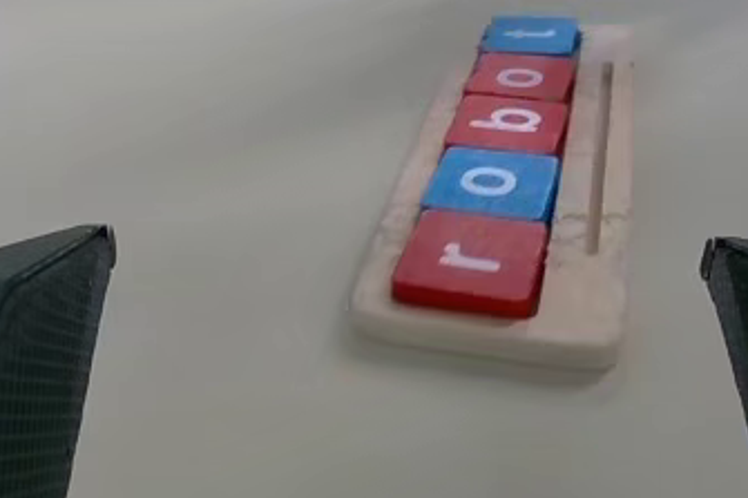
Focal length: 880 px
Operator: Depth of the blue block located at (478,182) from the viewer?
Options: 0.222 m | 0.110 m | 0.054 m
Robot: 0.222 m
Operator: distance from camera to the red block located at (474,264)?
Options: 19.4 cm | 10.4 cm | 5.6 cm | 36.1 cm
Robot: 19.4 cm
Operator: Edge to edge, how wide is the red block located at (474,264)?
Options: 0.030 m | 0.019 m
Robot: 0.030 m
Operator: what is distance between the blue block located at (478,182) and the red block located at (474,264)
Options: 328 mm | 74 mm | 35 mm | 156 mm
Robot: 35 mm
